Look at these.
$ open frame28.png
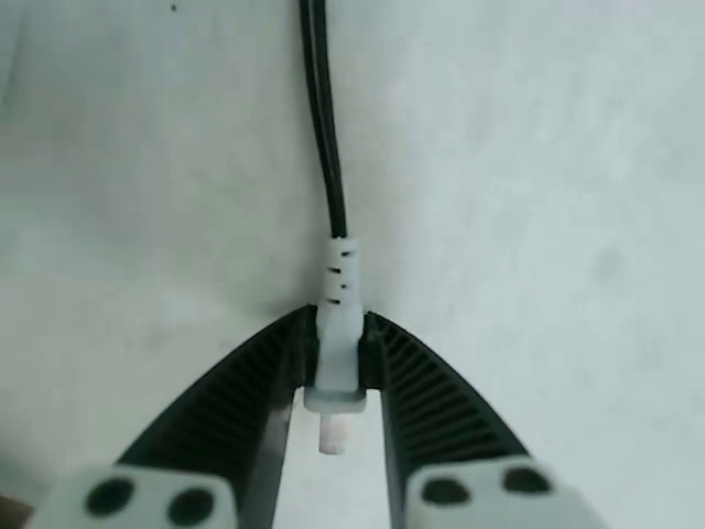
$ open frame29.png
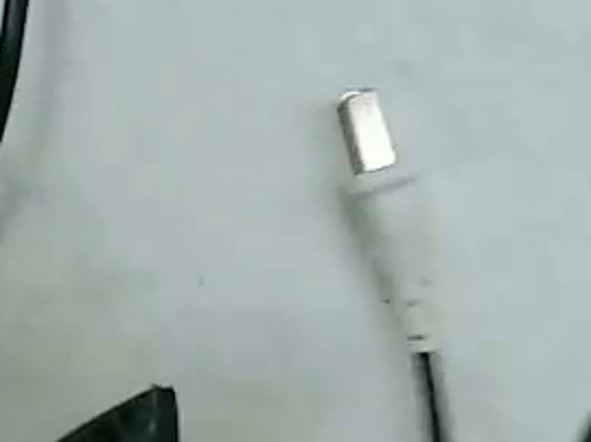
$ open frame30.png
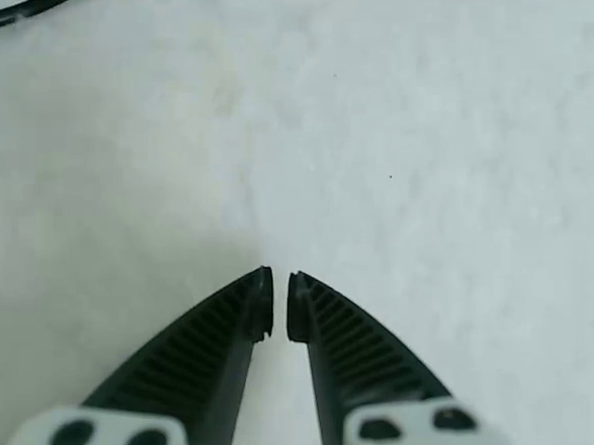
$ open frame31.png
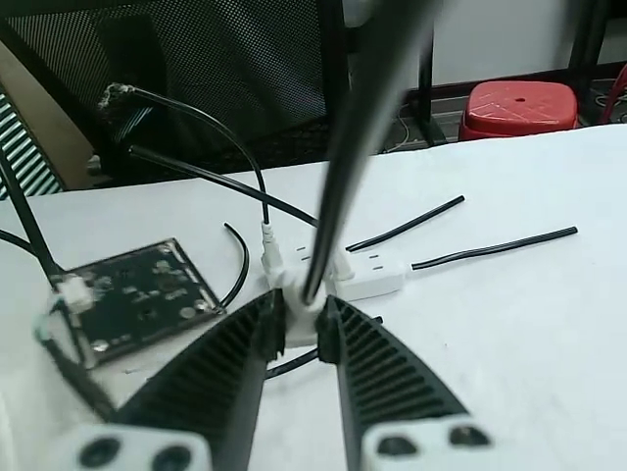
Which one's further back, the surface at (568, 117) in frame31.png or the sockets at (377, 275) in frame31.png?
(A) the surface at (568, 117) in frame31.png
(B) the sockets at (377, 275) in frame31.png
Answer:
(A)
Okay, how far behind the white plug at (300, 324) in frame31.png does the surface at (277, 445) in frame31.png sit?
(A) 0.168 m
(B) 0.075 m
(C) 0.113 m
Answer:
(C)
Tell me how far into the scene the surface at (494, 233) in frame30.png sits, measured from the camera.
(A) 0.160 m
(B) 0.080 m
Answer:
(A)
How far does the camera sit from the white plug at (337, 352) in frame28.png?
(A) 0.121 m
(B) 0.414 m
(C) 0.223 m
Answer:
(A)
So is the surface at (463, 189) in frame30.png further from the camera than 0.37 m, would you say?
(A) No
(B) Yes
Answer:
(A)
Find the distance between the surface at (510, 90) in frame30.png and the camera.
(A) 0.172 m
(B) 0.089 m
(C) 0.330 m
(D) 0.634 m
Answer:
(A)
